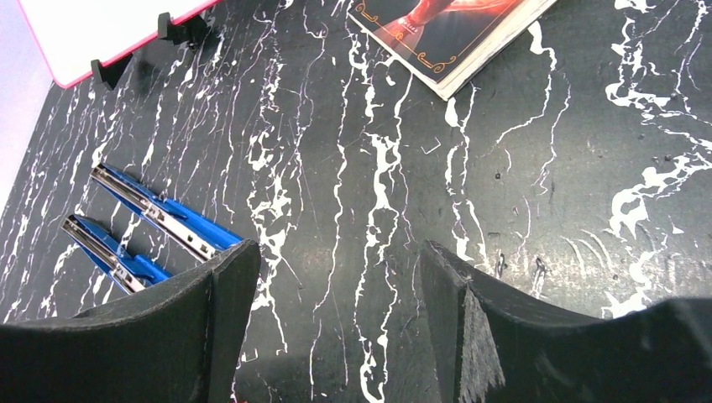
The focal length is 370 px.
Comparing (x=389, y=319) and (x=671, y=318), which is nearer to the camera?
(x=671, y=318)

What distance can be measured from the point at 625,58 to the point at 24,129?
2.913 feet

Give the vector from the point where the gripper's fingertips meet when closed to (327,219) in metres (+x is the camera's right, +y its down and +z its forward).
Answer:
(-0.016, -0.006, 0.140)

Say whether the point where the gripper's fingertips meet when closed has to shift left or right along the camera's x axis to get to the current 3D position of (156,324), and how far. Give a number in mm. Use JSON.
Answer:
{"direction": "left", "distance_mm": 33}

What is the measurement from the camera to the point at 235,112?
1.261 ft

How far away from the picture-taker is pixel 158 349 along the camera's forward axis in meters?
0.073

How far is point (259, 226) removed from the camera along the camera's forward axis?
32.2cm

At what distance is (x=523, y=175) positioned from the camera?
22.8 centimetres

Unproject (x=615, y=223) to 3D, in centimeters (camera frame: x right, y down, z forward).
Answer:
(14.2, 1.0, 19.8)

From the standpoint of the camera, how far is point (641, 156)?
201mm

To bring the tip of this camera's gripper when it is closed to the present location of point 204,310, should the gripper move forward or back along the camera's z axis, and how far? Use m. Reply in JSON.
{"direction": "back", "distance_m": 0.053}

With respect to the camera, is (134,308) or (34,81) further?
(34,81)

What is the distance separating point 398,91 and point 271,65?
159 mm

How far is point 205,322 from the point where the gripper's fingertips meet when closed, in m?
0.064

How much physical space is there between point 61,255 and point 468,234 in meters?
0.522

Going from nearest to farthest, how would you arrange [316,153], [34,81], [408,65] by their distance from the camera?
[408,65] → [316,153] → [34,81]

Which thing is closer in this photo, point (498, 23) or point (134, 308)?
point (134, 308)

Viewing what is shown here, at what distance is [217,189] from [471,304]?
32.6 centimetres

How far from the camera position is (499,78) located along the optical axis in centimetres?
25.4

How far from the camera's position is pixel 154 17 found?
418 mm

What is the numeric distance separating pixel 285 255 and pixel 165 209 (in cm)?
14.3

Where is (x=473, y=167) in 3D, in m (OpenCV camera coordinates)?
(0.078, -0.025, 0.245)

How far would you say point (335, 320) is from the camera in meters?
0.261

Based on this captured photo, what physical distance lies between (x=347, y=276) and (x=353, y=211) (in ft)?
0.161

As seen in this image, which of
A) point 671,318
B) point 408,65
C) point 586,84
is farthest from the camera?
point 408,65

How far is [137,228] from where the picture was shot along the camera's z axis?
409 mm

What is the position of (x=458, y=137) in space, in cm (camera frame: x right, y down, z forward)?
(7.1, -4.8, 25.6)
